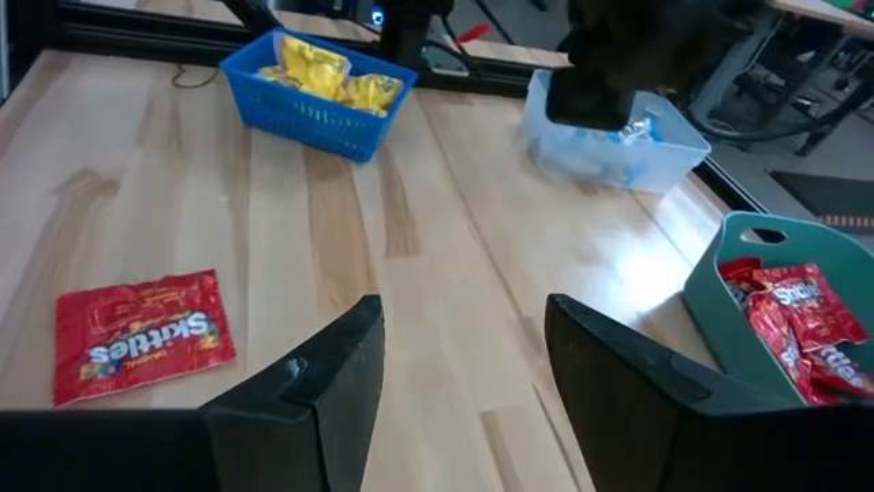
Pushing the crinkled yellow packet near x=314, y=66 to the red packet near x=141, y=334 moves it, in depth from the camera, closer
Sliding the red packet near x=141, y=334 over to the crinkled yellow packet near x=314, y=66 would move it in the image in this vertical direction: up.
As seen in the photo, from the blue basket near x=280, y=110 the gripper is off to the right.
